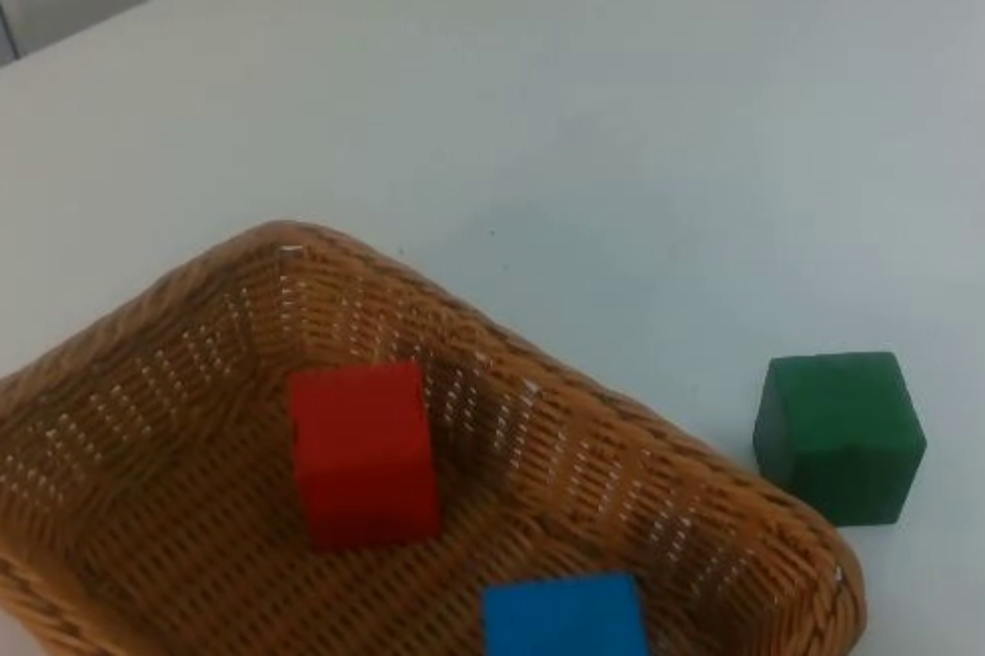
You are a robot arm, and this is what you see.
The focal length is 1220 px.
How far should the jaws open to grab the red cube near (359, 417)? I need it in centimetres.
Just about 4.8 cm.
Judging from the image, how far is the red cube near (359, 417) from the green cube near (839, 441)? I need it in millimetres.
About 176 mm.
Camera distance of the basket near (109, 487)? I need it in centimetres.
Around 48.4 cm.
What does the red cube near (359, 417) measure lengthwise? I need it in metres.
0.067 m.
